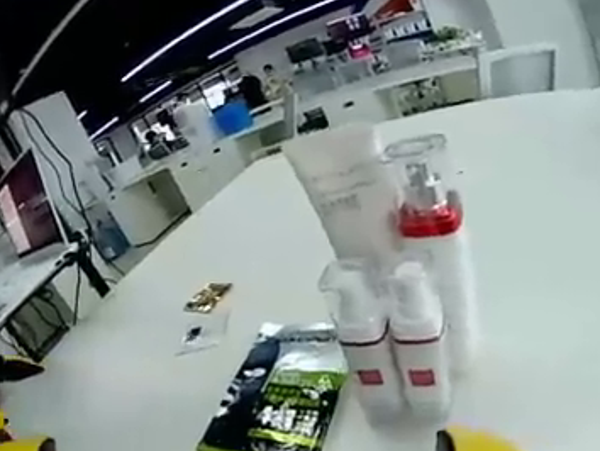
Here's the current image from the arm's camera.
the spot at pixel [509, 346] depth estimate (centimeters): 23.2
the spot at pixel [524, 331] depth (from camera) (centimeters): 23.8
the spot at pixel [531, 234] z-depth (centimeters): 34.1
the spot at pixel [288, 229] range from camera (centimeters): 60.7
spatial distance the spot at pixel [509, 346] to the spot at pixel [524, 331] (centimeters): 2.1
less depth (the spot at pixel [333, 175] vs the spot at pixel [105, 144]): spot at pixel [333, 175]
